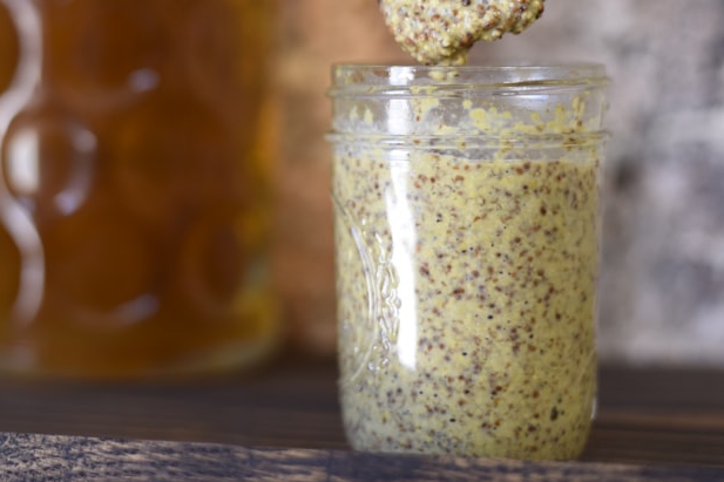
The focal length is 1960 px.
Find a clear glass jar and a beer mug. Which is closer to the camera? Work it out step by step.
Clear glass jar: pixel (466, 255), depth ~ 47.2 cm
Beer mug: pixel (88, 59), depth ~ 57.7 cm
Compare the depths: 47.2 < 57.7
Answer: clear glass jar
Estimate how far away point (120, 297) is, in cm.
57.9
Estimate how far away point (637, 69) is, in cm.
59.8
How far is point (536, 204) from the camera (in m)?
0.47
